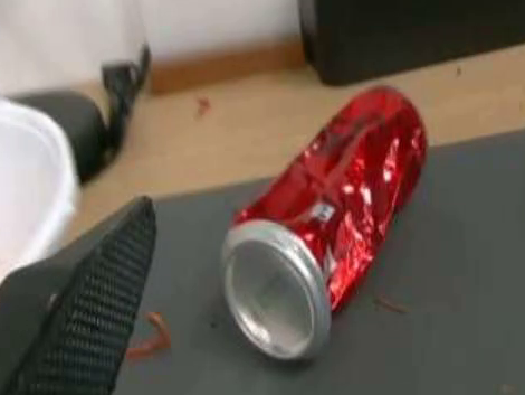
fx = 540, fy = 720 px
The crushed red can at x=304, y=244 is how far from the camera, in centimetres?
23 centimetres
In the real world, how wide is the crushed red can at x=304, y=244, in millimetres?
60 millimetres
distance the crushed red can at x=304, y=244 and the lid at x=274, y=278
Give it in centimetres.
2 centimetres
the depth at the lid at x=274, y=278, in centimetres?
24 centimetres
